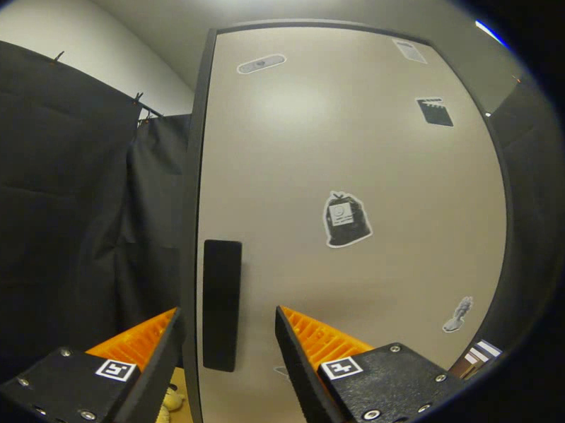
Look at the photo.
Operator: Find the real distance, not the image one, between point [294, 82] and point [305, 358].
Robot: about 10.4 inches
Operator: What's the as-the-crow-flies distance from point [344, 217] to the tall pale cabinet door @ [348, 282]?
Robot: about 2.5 inches
Operator: Along the viewing direction, how far away is point [278, 133]?
Robot: about 8.0 inches
Operator: I want to know how far the tall pale cabinet door @ [348, 282] is from the camera.
Robot: about 7.3 inches
Operator: How do point [344, 217] and point [110, 154] compare, which is closer to the camera?
Robot: point [344, 217]
